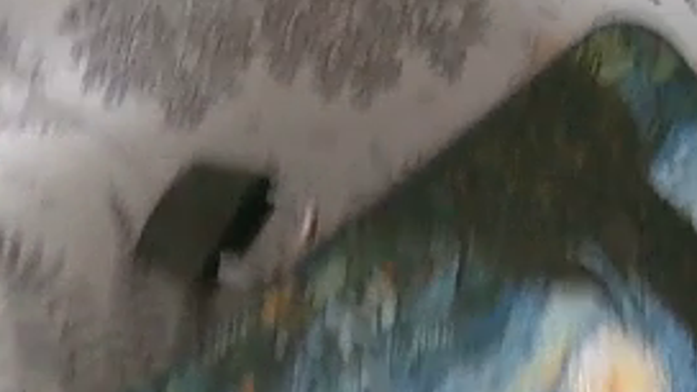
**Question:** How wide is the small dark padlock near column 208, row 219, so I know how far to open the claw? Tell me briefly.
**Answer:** roughly 27 mm

